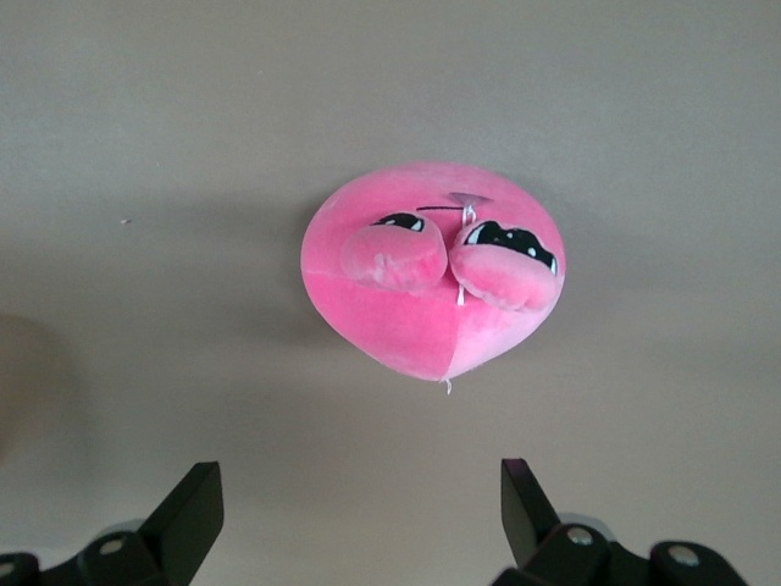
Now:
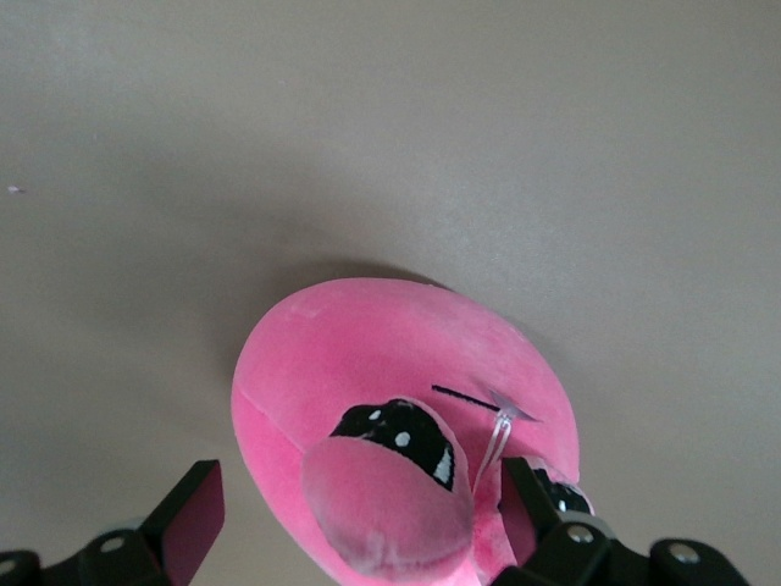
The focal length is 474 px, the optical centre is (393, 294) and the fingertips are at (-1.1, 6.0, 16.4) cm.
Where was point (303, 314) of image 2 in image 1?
[327, 208]
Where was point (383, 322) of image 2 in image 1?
[375, 186]
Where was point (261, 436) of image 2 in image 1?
[327, 290]
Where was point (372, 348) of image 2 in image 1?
[372, 202]
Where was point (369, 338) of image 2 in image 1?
[368, 198]
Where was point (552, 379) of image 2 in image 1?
[516, 189]
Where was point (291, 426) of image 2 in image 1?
[338, 268]
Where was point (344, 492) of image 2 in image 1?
[358, 247]
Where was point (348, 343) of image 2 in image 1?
[356, 206]
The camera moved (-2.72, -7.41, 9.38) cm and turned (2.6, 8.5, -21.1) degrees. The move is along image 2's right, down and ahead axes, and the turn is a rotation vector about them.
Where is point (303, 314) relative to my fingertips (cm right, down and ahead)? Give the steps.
Match in image 1: (327, 208)
Lens distortion: small
Without the rotation = (327, 208) rotated by (-2.6, -8.5, 21.1) degrees = (288, 196)
Parallax in y = 196 - 314 = -118 px
Pixels from centre = 196 - 294 = -98 px
Depth = (focal length * move down - pixels from centre * move ahead) / parallax = (474 * (-7.41) - (-98) * 9.38) / (-118) = (-3512.34 - (-919.24)) / (-118) = -2593.1 / (-118) = 22.0 cm
Right of the camera = (x - centre x) * depth / focal length = (303 - 393) * 22.0 / 474 = -4.2 cm
Down from the camera = (y - centre y) * depth / focal length = (314 - 294) * 22.0 / 474 = 0.9 cm
From the fingertips = (right, down, depth) - fingertips = (-4.2, 0.9, 22.0) - (-1.1, 6.0, 16.4) = (-3.1, -5.1, 5.6) cm
Between the fingers? no
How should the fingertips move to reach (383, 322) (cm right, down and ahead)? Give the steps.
Match in image 1: (375, 186)
Lens distortion: small
Without the rotation = (375, 186) rotated by (-2.6, -8.5, 21.1) degrees = (342, 195)
Parallax in y = 195 - 322 = -127 px
Pixels from centre = 195 - 294 = -99 px
Depth = (focal length * move down - pixels from centre * move ahead) / parallax = (474 * (-7.41) - (-99) * 9.38) / (-127) = (-3512.34 - (-928.62)) / (-127) = -2583.72 / (-127) = 20.3 cm
Right of the camera = (x - centre x) * depth / focal length = (383 - 393) * 20.3 / 474 = -0.4 cm
Down from the camera = (y - centre y) * depth / focal length = (322 - 294) * 20.3 / 474 = 1.2 cm
From the fingertips = (right, down, depth) - fingertips = (-0.4, 1.2, 20.3) - (-1.1, 6.0, 16.4) = (0.7, -4.8, 3.9) cm
Between the fingers? no
